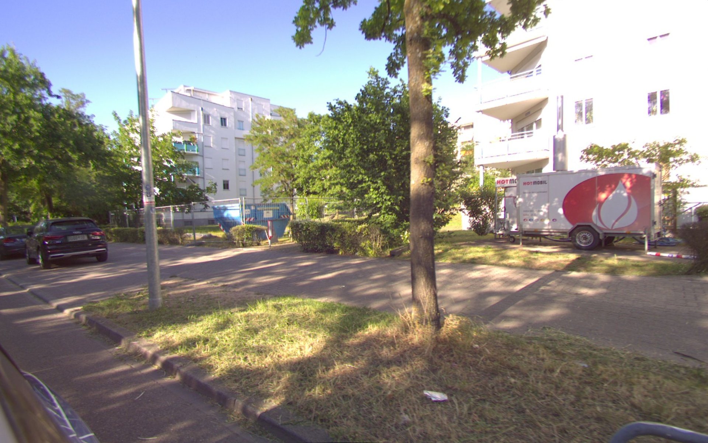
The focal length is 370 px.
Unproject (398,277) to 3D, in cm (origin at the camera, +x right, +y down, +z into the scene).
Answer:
(101, 110, 735)

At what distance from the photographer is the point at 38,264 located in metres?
11.8

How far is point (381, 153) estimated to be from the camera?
34.1 ft

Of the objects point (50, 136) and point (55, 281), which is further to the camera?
point (50, 136)

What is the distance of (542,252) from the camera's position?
30.1ft

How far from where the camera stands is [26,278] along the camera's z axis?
34.2ft

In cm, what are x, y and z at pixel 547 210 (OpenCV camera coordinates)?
(563, -26, 1040)

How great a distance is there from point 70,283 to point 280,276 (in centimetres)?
542

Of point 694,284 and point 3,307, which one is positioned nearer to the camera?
point 694,284

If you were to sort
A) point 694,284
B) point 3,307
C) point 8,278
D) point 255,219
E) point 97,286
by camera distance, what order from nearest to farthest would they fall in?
point 694,284 < point 3,307 < point 97,286 < point 8,278 < point 255,219

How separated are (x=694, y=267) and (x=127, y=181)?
31.7m

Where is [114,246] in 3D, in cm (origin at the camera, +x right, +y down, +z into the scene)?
(-1307, 143, 2056)

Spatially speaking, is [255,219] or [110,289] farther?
[255,219]

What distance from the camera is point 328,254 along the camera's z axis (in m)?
11.5

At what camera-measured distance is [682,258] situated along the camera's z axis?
307 inches

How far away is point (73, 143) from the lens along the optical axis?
2148 cm

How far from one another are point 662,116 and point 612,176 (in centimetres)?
865

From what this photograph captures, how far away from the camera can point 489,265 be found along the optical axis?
832cm

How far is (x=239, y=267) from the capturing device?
989cm

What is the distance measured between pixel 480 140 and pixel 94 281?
17.5 m

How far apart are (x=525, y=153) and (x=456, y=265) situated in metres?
14.4

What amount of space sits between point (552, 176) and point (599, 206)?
1.39 metres

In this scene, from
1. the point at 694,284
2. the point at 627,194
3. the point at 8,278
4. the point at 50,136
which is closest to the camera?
the point at 694,284
